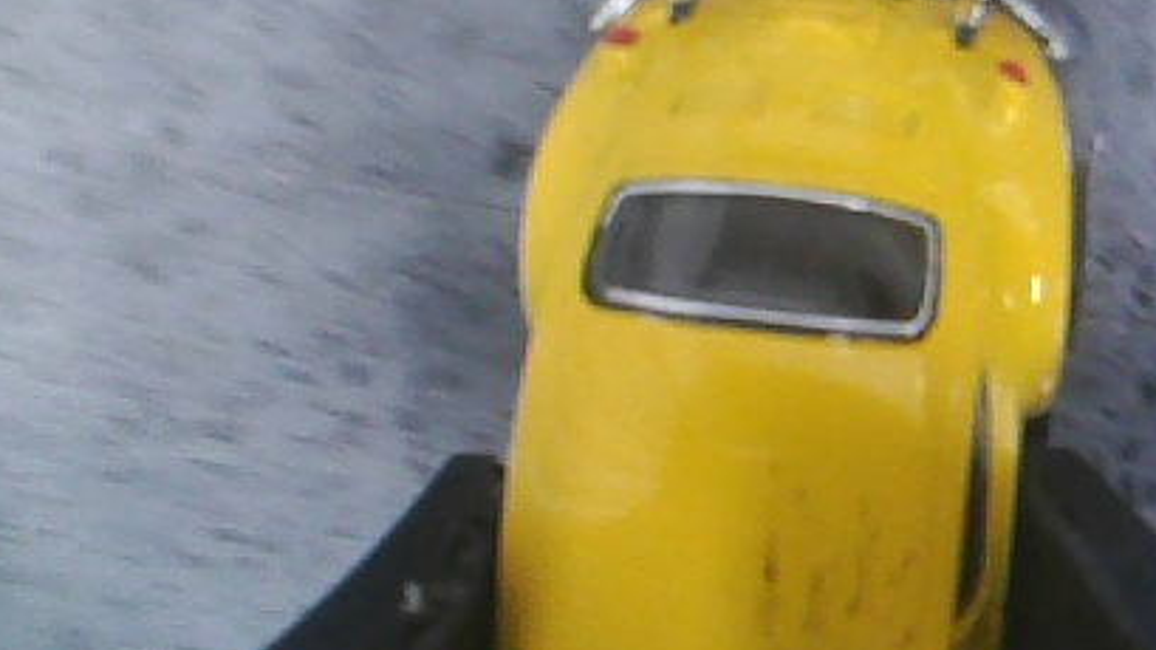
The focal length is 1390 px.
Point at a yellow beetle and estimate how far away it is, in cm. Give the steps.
Location: (798, 244)
Endpoints: (514, 442), (1016, 475)
Apparent size = sqrt((1016 - 514)^2 + (475 - 442)^2) = 503 px
Real size: about 3.6 cm
Distance from the camera = focal length * real size / apparent size = 1390 * 3.6 / 503 = 9.9 cm
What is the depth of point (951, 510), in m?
0.09
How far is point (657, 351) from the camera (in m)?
0.10
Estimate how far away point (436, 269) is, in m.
0.15
